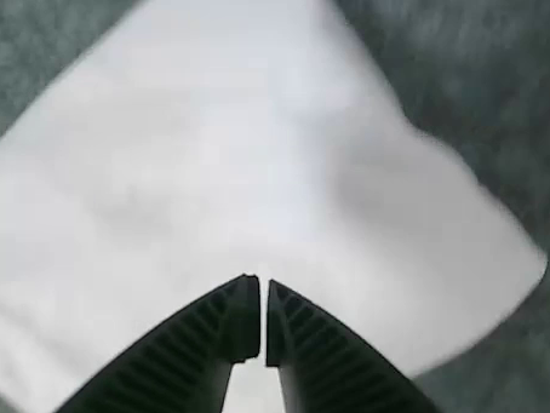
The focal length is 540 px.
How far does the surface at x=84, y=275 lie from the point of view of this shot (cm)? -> 19.1 centimeters.
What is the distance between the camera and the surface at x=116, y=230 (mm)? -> 188 millimeters.
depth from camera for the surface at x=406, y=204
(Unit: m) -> 0.187 meters.
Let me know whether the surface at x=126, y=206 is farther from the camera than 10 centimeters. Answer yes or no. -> Yes.
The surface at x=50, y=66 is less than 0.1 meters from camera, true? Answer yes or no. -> No.
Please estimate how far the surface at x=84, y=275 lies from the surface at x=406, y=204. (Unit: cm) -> 11.4 centimeters.
